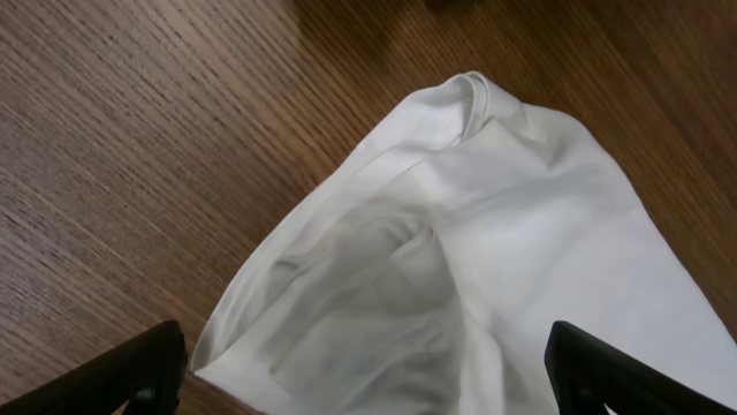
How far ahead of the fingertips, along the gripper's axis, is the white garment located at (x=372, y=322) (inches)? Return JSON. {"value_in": 1.5}
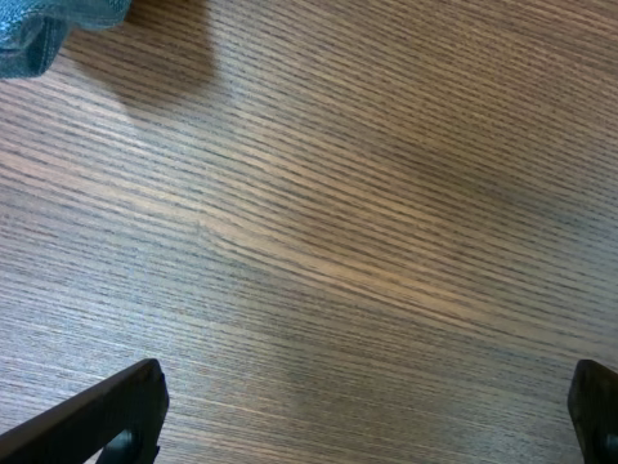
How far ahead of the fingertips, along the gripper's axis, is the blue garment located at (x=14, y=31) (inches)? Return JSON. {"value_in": 0.6}
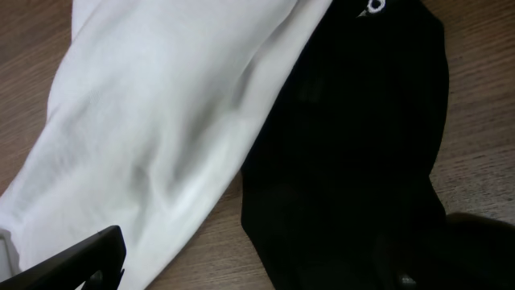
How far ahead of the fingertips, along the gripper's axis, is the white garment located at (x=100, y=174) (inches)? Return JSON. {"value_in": 3.8}
